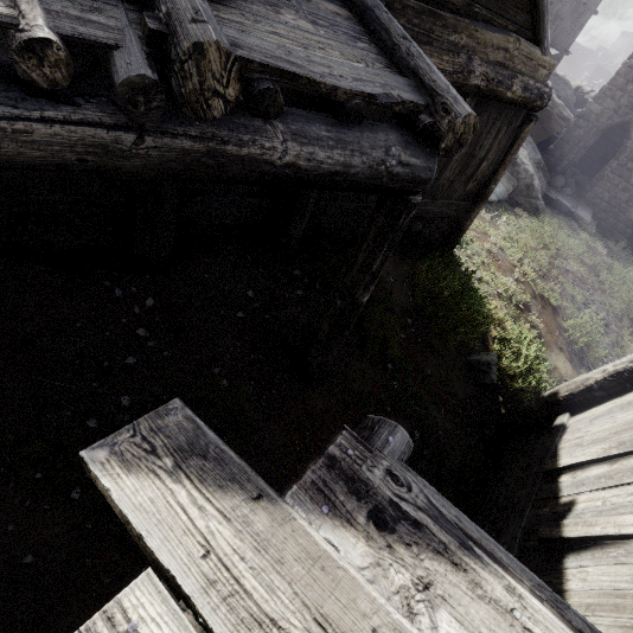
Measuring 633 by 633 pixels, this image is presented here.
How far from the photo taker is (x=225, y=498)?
166 cm

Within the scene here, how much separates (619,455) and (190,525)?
199 inches

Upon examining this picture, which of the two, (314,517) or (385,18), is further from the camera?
(385,18)

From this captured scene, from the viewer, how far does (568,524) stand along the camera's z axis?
4193mm

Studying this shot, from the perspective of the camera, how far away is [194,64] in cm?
201

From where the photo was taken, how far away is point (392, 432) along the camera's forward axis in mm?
2098

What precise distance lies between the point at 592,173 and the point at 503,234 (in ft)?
57.1

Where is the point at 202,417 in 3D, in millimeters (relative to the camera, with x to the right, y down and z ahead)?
(-1423, 1242, 4801)

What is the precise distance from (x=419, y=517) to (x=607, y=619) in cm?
281

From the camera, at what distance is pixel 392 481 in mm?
1865

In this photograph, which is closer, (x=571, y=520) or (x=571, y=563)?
(x=571, y=563)

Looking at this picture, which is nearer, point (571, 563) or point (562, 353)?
point (571, 563)

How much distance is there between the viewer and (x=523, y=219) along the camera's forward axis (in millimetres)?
14628

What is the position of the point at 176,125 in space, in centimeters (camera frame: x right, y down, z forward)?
(-85, -116, 222)

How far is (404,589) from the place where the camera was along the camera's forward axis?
5.13ft

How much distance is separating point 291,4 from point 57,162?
8.40 ft

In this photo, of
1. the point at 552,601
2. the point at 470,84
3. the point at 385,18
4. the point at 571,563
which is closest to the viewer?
the point at 552,601

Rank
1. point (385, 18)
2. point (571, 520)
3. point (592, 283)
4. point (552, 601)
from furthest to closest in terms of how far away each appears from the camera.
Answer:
point (592, 283)
point (571, 520)
point (385, 18)
point (552, 601)

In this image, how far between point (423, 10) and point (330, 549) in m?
5.84

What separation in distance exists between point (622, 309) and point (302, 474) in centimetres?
1550

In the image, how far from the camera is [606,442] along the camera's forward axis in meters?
4.97

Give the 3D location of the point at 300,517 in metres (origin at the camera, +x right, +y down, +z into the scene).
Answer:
(-0.07, 0.84, 1.66)

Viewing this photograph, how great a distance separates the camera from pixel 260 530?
1.60 metres
